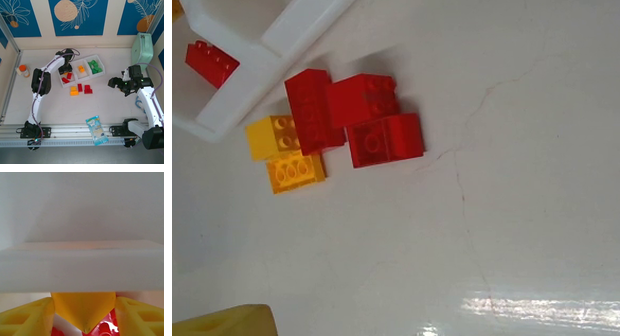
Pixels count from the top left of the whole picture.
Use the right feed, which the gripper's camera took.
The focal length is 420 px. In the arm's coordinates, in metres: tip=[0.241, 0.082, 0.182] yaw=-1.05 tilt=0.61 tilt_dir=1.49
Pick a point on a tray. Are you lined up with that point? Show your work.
Tray: pixel (227, 103)
Spot straight below the gripper: (612, 200)
Offset right in the image ≈ -0.317 m
Offset up in the image ≈ 0.061 m
Image right, in the arm's axes = (cos(yaw), sin(yaw)) = (cos(-1.05), sin(-1.05)) = (0.498, -0.867)
Image up, in the arm's axes = (-sin(yaw), cos(yaw)) = (0.867, 0.498)
Move = offset right · image right + offset up · image up = -0.317 · (0.498, -0.867) + 0.061 · (0.867, 0.498) = (-0.105, 0.305) m
New position = tip + move = (0.241, 0.082) + (-0.105, 0.305) = (0.136, 0.387) m
Distance to move = √((-0.105)² + 0.305²) = 0.323 m
Lined up (within 0.02 m)? 0.323 ≥ 0.02, so no
